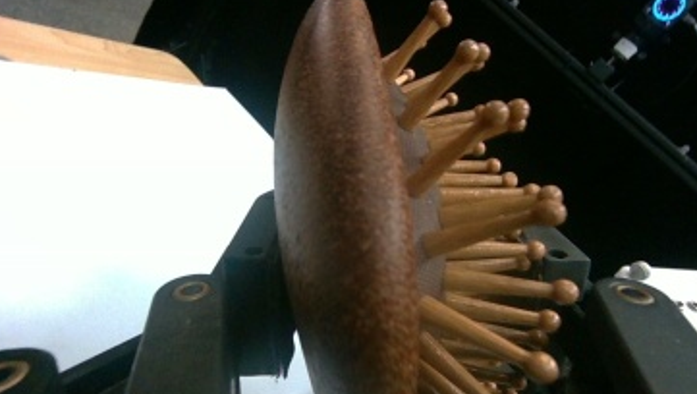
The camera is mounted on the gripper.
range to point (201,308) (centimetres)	7.1
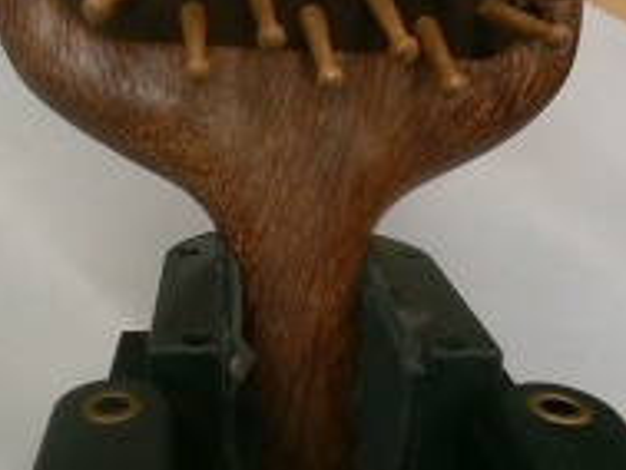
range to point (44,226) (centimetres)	22.7
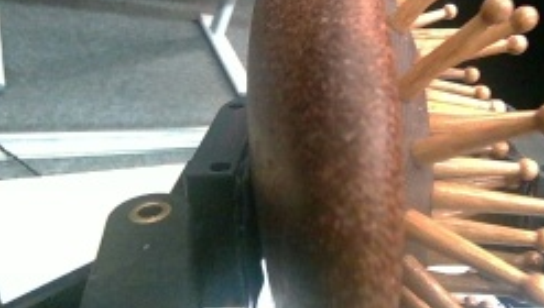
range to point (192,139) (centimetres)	141.5
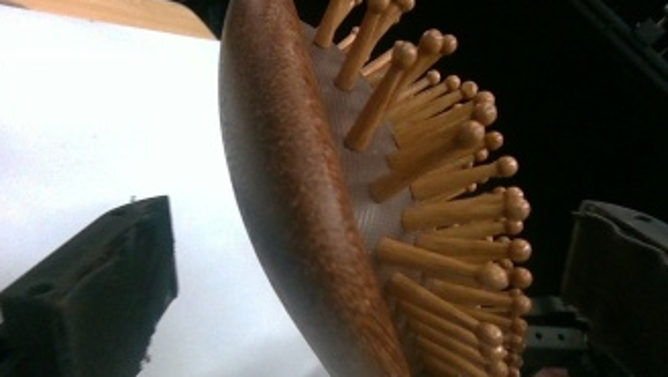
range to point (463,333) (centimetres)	8.6
